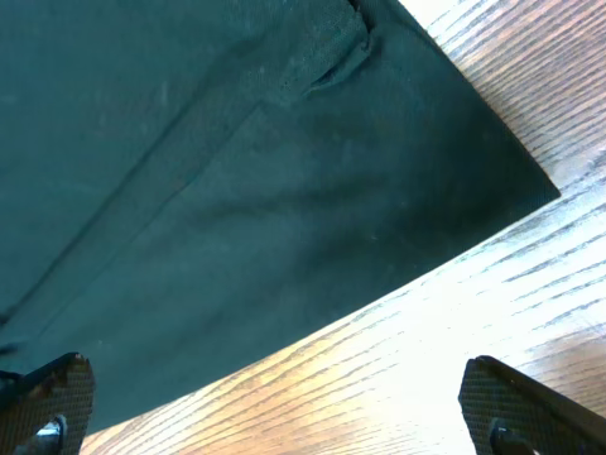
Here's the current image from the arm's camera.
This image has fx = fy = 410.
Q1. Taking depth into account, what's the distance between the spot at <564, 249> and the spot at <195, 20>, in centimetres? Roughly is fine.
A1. 20 centimetres

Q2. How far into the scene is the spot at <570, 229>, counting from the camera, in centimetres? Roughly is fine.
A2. 19 centimetres

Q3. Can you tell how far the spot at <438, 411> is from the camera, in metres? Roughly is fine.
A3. 0.25 metres

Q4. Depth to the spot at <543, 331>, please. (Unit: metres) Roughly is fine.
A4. 0.21 metres

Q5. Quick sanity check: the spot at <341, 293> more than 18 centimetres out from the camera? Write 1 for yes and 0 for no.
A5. 1

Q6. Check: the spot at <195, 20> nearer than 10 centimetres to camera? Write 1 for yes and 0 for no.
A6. 0

